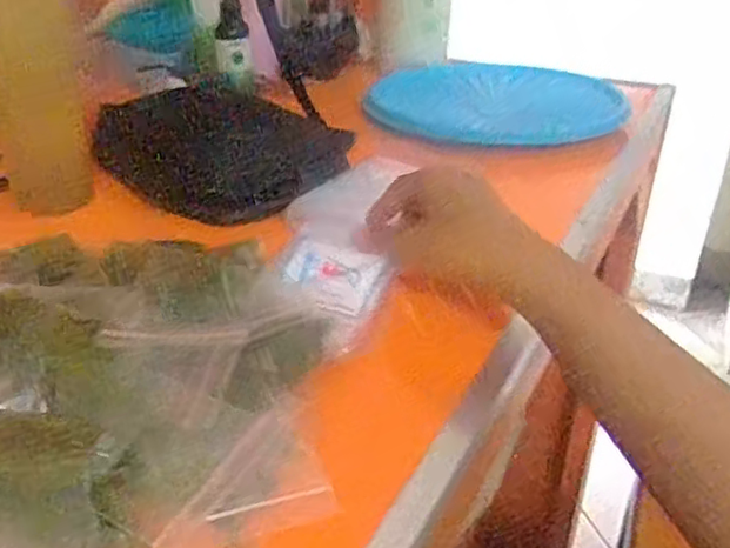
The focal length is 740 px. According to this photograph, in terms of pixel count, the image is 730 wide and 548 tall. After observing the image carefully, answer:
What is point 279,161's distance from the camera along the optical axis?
0.565 meters

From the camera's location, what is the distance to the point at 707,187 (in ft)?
5.039

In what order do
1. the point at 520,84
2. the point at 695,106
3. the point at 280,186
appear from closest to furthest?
the point at 280,186, the point at 520,84, the point at 695,106

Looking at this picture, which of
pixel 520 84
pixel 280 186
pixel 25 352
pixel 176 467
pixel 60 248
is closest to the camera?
pixel 176 467

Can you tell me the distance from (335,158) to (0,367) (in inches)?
12.04

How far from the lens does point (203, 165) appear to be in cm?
57.0

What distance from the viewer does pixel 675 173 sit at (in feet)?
5.371

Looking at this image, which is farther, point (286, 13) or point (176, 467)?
point (286, 13)

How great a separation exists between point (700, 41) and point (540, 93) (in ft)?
3.595

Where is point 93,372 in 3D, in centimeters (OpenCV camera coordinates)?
(-11.9, 4.3, 32.1)

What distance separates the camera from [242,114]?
0.618 m

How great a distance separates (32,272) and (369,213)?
20.1 cm

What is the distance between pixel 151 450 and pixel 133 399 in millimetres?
27

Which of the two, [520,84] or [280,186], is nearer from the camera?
[280,186]

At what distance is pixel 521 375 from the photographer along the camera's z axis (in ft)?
1.224

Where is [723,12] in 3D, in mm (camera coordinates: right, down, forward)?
(713, -521, 1518)

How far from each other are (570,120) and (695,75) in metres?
1.195

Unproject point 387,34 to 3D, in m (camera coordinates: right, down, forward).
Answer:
(0.024, -0.257, 0.803)

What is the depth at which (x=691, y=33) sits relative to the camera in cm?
158.8

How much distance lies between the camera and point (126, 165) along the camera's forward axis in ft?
1.887

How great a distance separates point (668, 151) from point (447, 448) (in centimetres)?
152.5

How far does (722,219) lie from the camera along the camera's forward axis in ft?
5.539

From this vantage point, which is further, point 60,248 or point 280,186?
point 280,186
